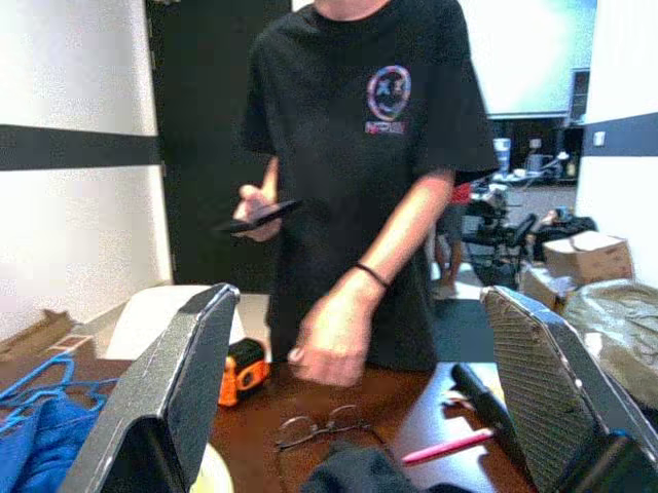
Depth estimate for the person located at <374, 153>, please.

~70.8 cm

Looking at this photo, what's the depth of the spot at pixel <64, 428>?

~46.0 cm

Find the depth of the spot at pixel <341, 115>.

~71.5 cm

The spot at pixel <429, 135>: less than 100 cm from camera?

Yep

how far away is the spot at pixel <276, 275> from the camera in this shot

~85.7 cm

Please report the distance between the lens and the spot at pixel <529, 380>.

~9.0 cm

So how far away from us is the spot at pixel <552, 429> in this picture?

~8.0 cm

